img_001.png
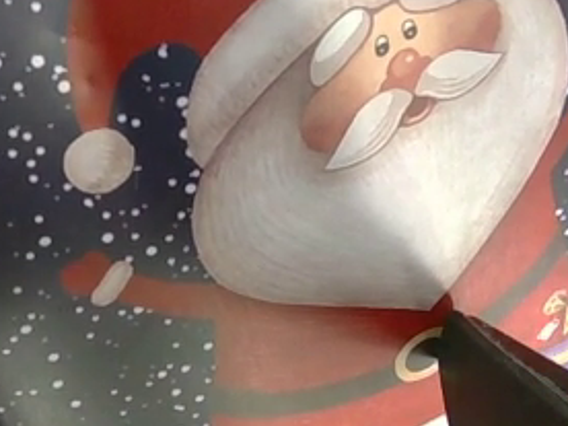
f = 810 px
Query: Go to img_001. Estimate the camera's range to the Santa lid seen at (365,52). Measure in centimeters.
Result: Looking through the camera, the Santa lid seen at (365,52) is about 10.7 centimeters away.
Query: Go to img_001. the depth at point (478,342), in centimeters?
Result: The distance from the camera to point (478,342) comes out to 13.1 centimeters.
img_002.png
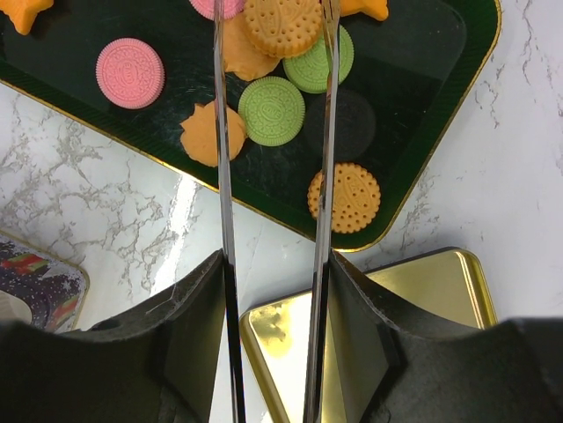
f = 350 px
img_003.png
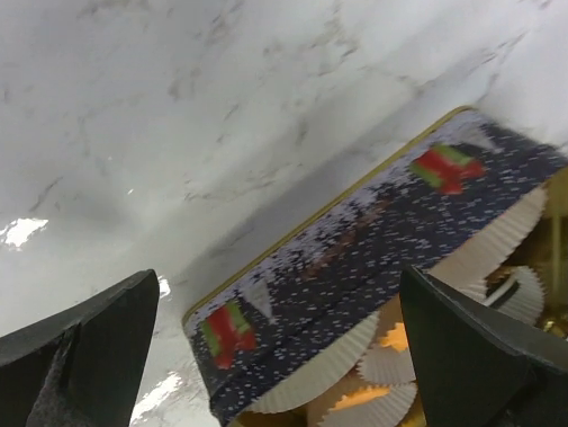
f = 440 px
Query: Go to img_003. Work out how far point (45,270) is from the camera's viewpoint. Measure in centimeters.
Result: The z-distance from the camera to point (45,270) is 15.4 centimeters.
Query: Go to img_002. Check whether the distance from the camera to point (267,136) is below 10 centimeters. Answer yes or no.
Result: No.
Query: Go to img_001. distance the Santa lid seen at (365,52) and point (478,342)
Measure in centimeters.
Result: Measured in 3D, the distance from the Santa lid seen at (365,52) to point (478,342) is 5.2 centimeters.
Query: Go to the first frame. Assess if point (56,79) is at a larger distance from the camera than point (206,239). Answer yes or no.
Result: No.
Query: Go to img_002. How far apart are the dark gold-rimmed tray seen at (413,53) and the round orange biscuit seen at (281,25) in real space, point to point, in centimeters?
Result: A string stretched from the dark gold-rimmed tray seen at (413,53) to the round orange biscuit seen at (281,25) would measure 8.9 centimeters.
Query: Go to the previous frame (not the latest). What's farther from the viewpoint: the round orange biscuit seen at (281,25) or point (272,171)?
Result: Between point (272,171) and the round orange biscuit seen at (281,25), the one that lies farther from the camera is point (272,171).
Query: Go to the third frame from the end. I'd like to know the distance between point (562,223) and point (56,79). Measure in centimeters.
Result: The vector from point (562,223) to point (56,79) has a length of 9.6 centimeters.
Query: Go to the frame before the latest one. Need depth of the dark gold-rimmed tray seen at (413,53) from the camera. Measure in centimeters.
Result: The depth at the dark gold-rimmed tray seen at (413,53) is 22.2 centimeters.
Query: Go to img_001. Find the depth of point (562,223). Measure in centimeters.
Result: Point (562,223) lies at roughly 14.7 centimeters from the camera.
